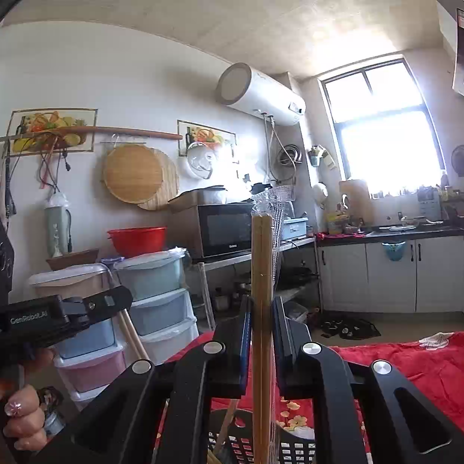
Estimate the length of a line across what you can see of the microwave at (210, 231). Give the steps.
Physical size ≈ 26.0 cm
Edge pixels: (209, 204), (211, 256)
Size in the image = √((211 - 209)² + (256 - 204)²) = 52 px
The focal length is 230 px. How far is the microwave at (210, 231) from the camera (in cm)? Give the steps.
Depth = focal length · physical size / size in the image = 230 · 26.0 / 52 = 115.0 cm
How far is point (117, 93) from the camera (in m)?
1.01
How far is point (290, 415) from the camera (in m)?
0.32
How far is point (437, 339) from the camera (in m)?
0.42
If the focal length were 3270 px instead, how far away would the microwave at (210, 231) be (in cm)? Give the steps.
Depth = focal length · physical size / size in the image = 3270 · 26.0 / 52 = 1635.0 cm
